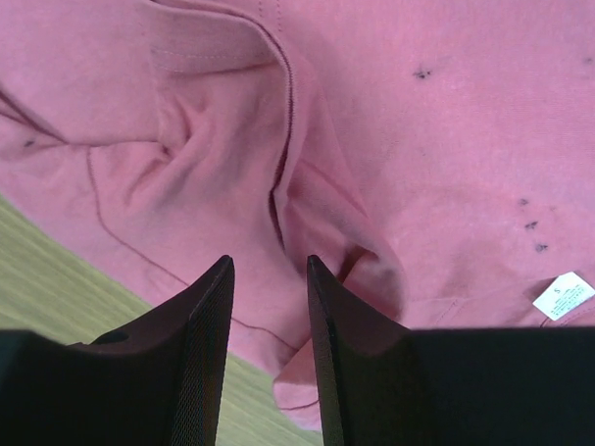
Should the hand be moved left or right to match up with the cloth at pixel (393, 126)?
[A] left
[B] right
[B] right
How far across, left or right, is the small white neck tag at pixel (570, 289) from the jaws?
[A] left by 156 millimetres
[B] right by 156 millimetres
[B] right by 156 millimetres
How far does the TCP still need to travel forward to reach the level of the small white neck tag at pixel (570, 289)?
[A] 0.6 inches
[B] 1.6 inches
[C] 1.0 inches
[A] 0.6 inches
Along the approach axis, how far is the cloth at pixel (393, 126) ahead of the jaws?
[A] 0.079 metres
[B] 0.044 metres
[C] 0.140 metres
[B] 0.044 metres
